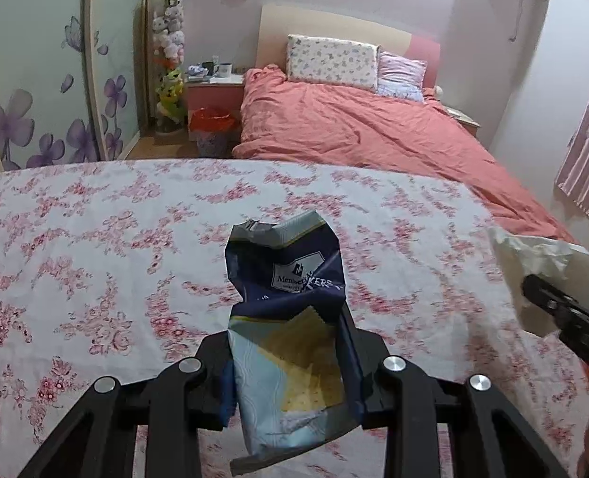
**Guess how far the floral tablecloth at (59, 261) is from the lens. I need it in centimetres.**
Roughly 20.5 centimetres from the viewpoint.

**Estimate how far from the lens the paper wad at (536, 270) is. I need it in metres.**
0.162 metres or so.

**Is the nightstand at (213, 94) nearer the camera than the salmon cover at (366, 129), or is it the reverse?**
The salmon cover is closer to the camera.

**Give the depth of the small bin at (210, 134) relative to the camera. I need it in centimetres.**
That's 176.4 centimetres.

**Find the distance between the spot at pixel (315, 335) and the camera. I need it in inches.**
Close to 3.8 inches.

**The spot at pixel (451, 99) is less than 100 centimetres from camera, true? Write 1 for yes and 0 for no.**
0

